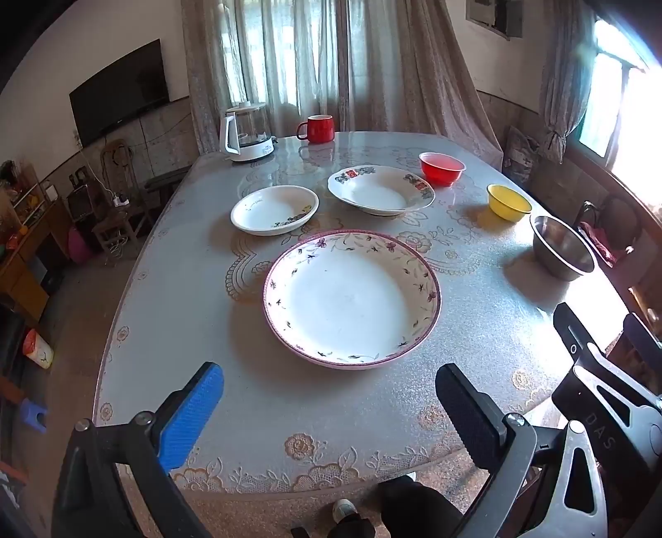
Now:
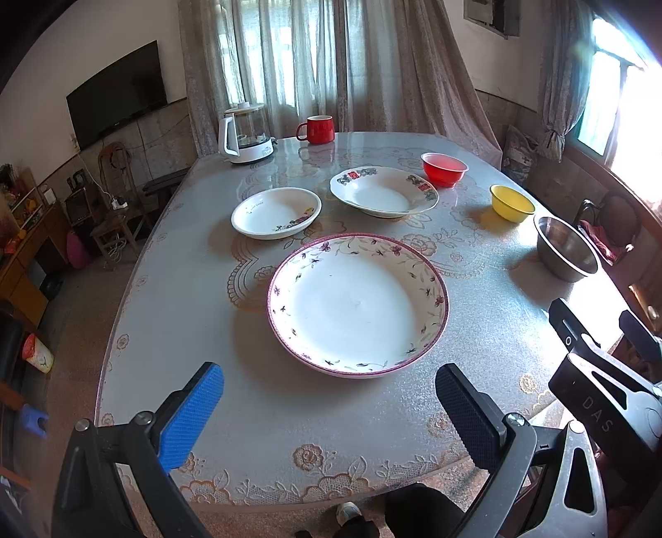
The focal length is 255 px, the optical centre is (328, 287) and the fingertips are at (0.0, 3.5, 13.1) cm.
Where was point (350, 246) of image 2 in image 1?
[345, 243]
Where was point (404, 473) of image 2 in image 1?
[393, 465]
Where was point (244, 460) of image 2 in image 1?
[238, 448]
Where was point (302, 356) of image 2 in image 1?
[296, 348]
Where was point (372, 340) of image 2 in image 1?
[365, 333]
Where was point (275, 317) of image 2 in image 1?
[271, 310]
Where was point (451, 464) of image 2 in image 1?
[443, 458]
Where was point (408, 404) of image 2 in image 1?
[399, 397]
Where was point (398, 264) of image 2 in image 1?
[393, 260]
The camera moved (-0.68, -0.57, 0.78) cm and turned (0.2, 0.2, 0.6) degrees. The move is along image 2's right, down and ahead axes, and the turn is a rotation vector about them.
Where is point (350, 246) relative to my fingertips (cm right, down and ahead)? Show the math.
Same point in image 1: (345, 243)
Lens distortion: small
Without the rotation = (345, 243) rotated by (-0.2, -0.2, -0.6) degrees = (344, 244)
Parallax in x = 344 - 350 = -6 px, too small to triangulate
Estimated depth ~ 34.1 cm
Right of the camera = (x - centre x) * depth / focal length = (350 - 328) * 34.1 / 255 = 2.9 cm
Down from the camera = (y - centre y) * depth / focal length = (246 - 287) * 34.1 / 255 = -5.5 cm
From the fingertips = (right, down, depth) - fingertips = (2.9, -5.5, 34.1) - (0.0, 3.5, 13.1) = (2.9, -9.0, 21.0) cm
Would the fingertips close on that exact spot? no
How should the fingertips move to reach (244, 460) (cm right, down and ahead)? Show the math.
Same point in image 1: (238, 448)
Lens distortion: too large to triangulate
Estimated depth ~ 18.0 cm
Right of the camera ~ -7.6 cm
Down from the camera ~ 15.6 cm
From the fingertips = (right, down, depth) - fingertips = (-7.6, 15.6, 18.0) - (0.0, 3.5, 13.1) = (-7.6, 12.1, 4.9) cm
Would the fingertips close on that exact spot? no
